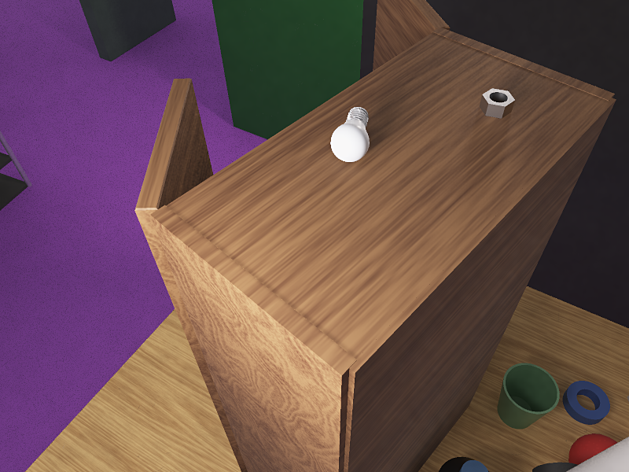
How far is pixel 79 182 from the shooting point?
210.7 cm

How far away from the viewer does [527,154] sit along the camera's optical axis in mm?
338

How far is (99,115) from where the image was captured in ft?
7.895

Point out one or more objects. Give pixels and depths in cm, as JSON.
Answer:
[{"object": "cup", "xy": [527, 394], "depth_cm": 76.5}, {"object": "nut", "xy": [497, 103], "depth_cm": 35.7}, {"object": "bulb", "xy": [351, 136], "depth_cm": 31.9}]

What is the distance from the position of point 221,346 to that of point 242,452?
28.8 cm

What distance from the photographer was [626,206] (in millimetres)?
1086

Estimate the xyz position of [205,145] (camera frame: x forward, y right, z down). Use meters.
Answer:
(0.452, -0.094, -0.078)

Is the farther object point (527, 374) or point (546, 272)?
point (546, 272)

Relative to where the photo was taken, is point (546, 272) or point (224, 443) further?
point (546, 272)

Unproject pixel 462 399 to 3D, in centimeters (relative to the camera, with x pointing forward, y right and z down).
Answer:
(65.8, 18.6, 20.5)

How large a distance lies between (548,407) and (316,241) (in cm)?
57.1

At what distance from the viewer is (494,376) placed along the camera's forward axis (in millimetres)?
805

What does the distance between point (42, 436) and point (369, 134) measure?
1.470 metres

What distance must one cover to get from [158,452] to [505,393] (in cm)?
48.9

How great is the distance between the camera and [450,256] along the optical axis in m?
0.284

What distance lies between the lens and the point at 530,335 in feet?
2.788

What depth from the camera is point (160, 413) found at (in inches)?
30.67

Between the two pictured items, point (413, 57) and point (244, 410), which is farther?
point (244, 410)
